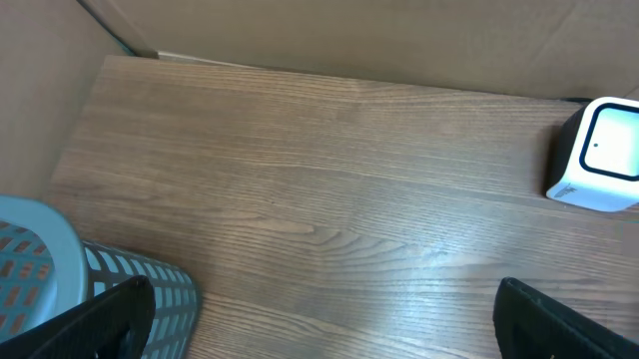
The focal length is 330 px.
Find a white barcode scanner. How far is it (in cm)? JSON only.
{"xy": [593, 179], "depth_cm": 38.8}
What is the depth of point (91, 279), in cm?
21.3
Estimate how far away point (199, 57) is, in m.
0.633
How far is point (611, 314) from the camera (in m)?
0.398
